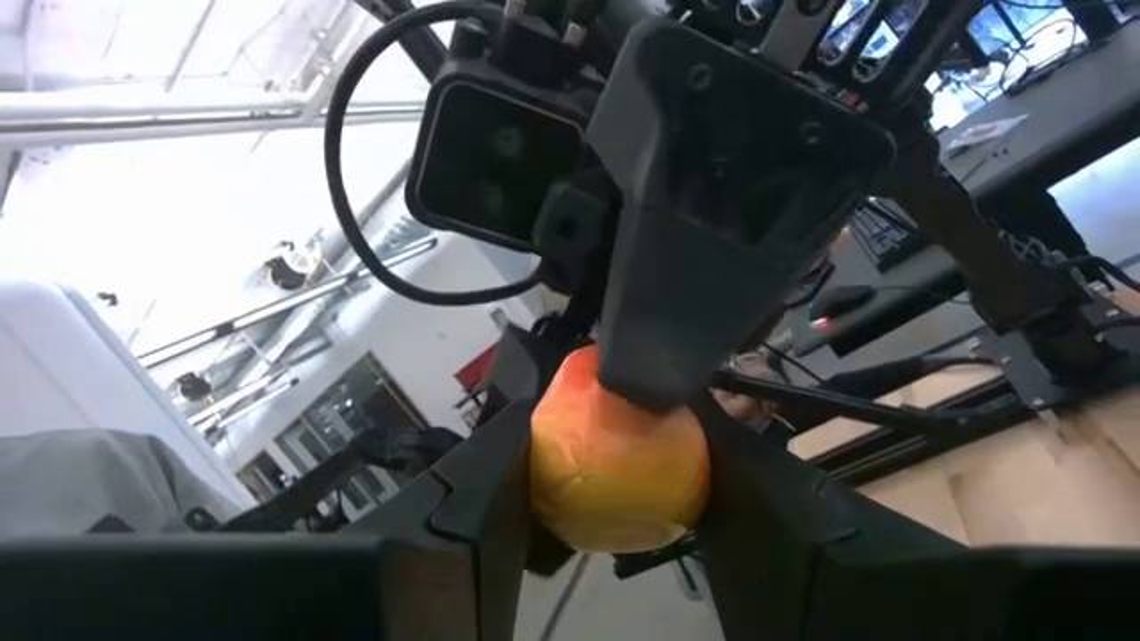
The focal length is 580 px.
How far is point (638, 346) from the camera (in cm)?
8.6
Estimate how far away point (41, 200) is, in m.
3.55
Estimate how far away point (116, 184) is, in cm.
392.3
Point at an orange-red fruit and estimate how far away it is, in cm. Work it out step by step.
Location: (615, 453)
Endpoints: (533, 413), (695, 523)
Size in the image = sqrt((695 - 533)**2 + (523 - 413)**2) = 196 px
True size ~ 2.9 cm
Depth = focal length * true size / size in the image = 580 * 2.9 / 196 = 8.6 cm
